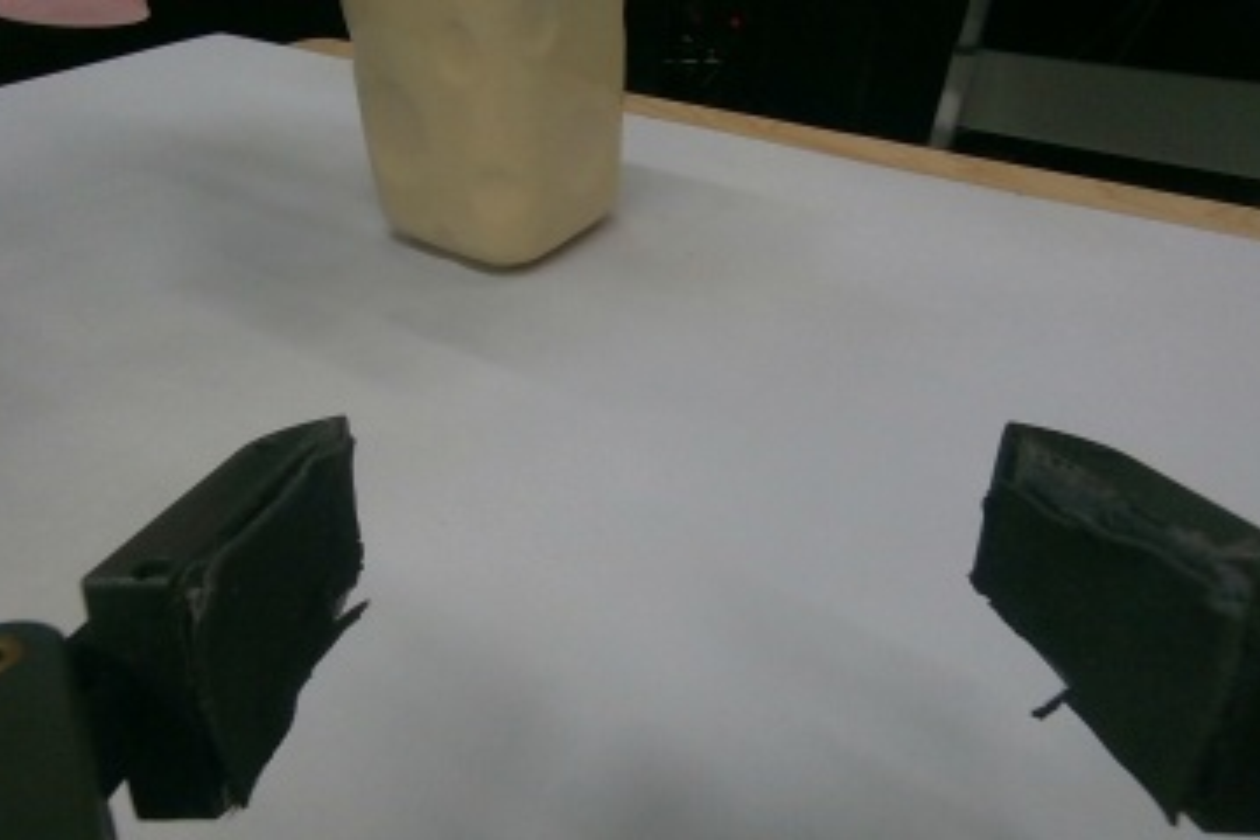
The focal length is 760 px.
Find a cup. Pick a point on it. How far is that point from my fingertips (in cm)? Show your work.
Where the fingertips would meet: pixel (650, 463), depth ≈ 11.2 cm
Cup: pixel (488, 120), depth ≈ 25.6 cm
Forward = object depth - fingertip depth = 25.6 - 11.2 = 14.4 cm
Right of the fingertips ≈ -4.3 cm
Down from the fingertips ≈ -10.7 cm
Distance = sqrt(forward^2 + right^2 + down^2) = sqrt(14.4^2 + (-4.3)^2 + (-10.7)^2) = 18.4 cm
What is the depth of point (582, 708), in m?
0.157
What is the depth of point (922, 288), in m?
0.289
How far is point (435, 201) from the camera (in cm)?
28.8
